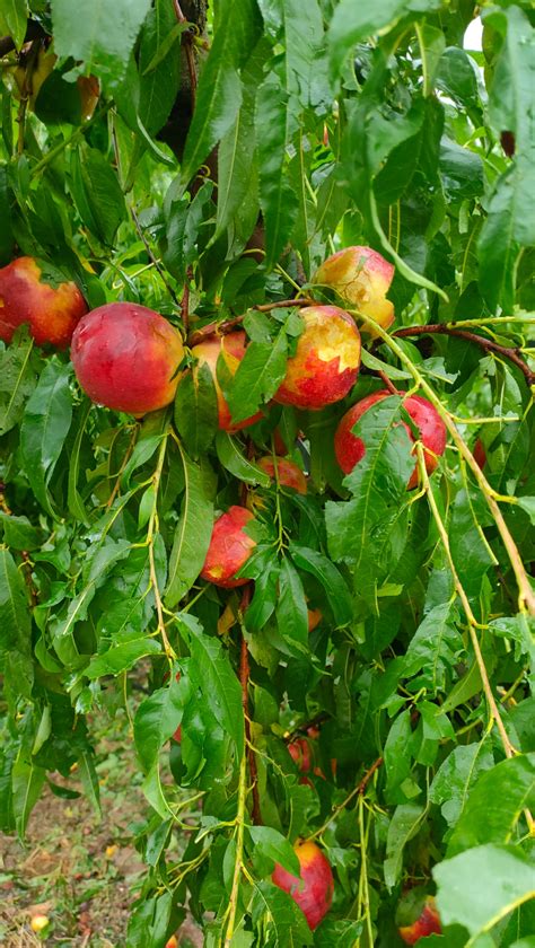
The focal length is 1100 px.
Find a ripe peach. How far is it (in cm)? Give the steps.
Position in the image: (128, 358)
Endpoints: (85, 316), (172, 401)
Apparent size = √((172 − 85)² + (401 − 316)²) = 122 px
Physical size ≈ 7.9 cm
Distance from the camera = focal length × physical size / apparent size = 1100 × 7.9 / 122 = 71.2 cm
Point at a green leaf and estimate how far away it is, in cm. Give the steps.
Position in the image: (373, 498)
Endpoints: (357, 590), (393, 396)
Apparent size = √((393 − 357)² + (590 − 396)²) = 197 px
Physical size ≈ 11.4 cm
Distance from the camera = focal length × physical size / apparent size = 1100 × 11.4 / 197 = 63.7 cm
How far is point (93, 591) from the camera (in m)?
0.675
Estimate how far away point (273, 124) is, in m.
0.507
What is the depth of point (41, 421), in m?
0.721
